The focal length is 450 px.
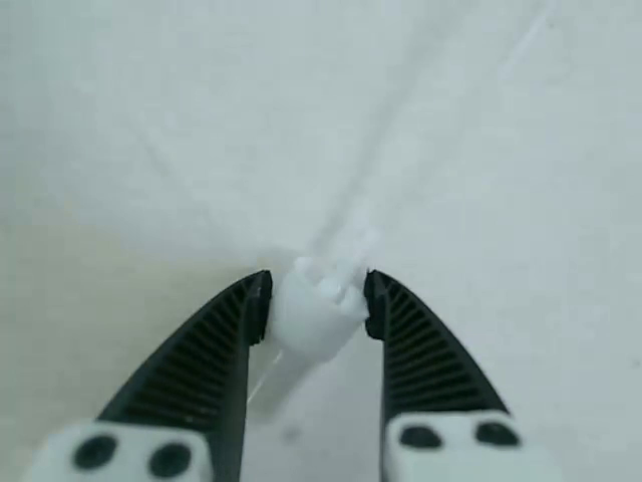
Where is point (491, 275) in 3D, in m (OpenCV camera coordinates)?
(0.059, 0.013, 0.166)

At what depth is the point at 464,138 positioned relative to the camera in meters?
0.156

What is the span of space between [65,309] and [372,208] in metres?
0.106

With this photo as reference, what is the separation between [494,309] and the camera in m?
0.168

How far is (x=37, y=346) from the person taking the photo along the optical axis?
147mm

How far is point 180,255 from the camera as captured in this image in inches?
5.85

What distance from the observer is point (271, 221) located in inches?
5.93

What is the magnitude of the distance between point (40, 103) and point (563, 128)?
171mm

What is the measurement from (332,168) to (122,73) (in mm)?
70

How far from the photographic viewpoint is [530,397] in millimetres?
176

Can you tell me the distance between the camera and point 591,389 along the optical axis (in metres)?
0.179

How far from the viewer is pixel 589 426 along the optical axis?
18.2 centimetres

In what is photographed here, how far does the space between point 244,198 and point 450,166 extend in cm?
7.2

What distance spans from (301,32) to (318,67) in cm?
1.2

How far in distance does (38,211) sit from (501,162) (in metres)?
0.152

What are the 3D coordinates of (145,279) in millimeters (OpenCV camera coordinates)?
(-60, 13, 148)

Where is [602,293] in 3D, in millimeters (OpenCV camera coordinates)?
(104, 20, 173)

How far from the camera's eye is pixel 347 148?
15.0 centimetres
